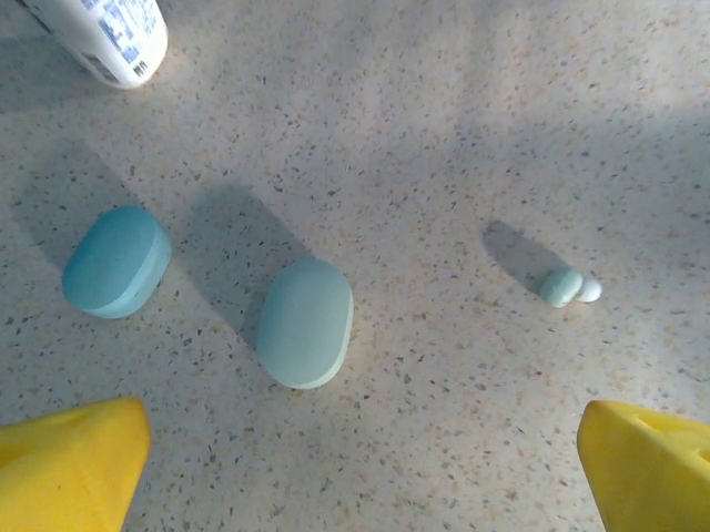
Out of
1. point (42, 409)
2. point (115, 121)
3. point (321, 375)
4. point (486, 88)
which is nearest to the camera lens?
point (321, 375)

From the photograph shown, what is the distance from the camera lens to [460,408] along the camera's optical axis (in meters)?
0.198

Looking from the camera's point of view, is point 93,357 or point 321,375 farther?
point 93,357

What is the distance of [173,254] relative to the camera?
0.243 metres

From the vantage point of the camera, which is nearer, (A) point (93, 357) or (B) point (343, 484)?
(B) point (343, 484)

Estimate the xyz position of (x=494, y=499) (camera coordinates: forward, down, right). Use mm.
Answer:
(183, 100, 60)

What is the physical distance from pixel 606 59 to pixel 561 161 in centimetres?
8.2

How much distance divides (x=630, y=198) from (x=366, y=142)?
14.8 centimetres

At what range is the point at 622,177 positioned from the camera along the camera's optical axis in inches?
9.15

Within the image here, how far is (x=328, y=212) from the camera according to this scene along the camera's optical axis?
0.243 m

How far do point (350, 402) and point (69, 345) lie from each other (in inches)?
6.05

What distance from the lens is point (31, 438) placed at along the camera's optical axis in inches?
2.69

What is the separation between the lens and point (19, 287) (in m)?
0.244

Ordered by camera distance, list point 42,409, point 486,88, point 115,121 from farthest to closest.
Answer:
point 115,121
point 486,88
point 42,409

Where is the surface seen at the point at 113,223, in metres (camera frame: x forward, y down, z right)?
(0.223, -0.022, -0.126)

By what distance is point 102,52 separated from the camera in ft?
0.849

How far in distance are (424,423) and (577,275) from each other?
100 mm

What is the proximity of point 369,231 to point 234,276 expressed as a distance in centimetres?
7.7

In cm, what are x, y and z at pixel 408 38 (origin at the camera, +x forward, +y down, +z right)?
(28.6, -15.1, 3.6)

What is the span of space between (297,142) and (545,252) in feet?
0.508

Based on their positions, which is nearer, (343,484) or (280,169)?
(343,484)

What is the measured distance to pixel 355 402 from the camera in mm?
203

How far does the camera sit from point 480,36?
0.280 metres
